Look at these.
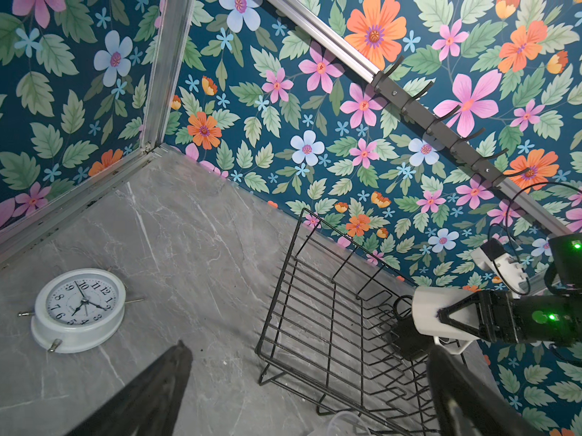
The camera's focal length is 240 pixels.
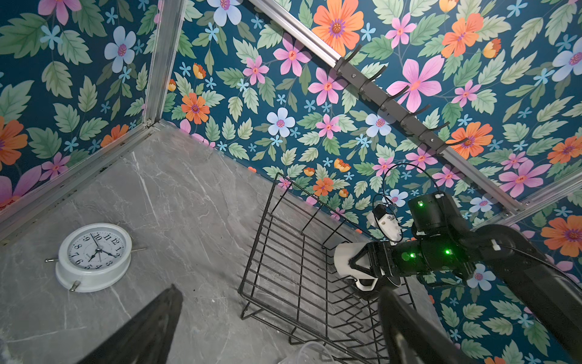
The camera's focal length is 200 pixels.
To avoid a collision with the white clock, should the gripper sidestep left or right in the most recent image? right
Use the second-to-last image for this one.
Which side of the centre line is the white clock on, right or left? left
